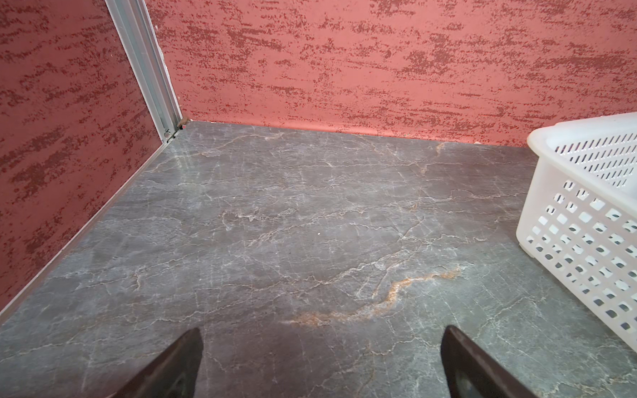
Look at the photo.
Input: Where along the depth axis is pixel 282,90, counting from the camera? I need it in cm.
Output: 41.4 centimeters
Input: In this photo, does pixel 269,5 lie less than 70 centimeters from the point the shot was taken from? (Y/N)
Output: Y
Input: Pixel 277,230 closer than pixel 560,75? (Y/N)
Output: Y
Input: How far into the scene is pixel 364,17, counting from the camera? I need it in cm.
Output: 34.0 centimeters
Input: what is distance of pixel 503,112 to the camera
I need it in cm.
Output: 41.0 centimeters
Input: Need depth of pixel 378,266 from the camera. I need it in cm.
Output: 23.4 centimeters
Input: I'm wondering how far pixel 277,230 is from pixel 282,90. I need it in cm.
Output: 25.5 centimeters
